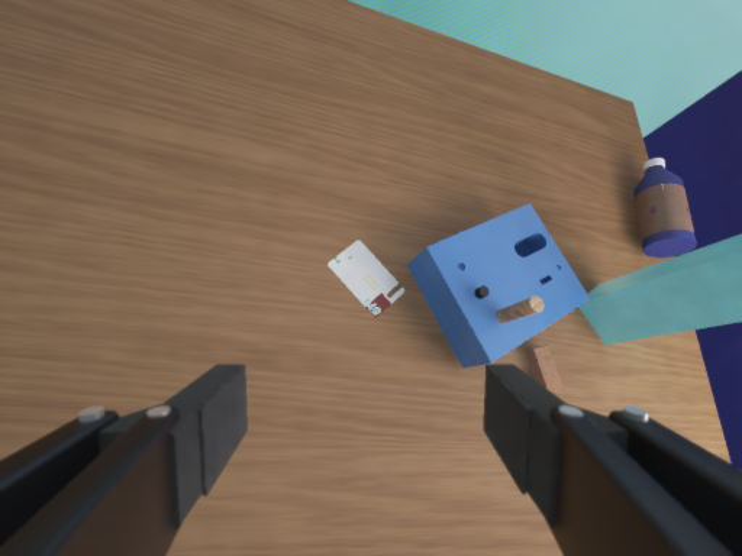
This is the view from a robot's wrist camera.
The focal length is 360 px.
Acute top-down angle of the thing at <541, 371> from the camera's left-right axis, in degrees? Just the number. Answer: 77
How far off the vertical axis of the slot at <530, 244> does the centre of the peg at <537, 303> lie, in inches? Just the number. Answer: 4
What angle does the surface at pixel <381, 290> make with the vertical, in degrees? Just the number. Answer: 90
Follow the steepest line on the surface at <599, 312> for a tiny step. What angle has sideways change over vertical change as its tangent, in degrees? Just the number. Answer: 0
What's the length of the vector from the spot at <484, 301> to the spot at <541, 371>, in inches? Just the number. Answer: 5
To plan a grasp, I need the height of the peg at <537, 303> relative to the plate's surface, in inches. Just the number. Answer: 2
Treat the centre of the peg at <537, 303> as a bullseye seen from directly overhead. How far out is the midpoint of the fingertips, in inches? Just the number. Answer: 9
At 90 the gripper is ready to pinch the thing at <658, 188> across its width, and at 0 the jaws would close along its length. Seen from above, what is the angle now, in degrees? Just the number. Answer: 81
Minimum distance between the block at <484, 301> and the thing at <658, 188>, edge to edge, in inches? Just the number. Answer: 8
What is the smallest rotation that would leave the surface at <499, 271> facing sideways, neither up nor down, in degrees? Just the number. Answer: 90
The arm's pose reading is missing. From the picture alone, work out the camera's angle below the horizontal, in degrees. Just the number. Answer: 64
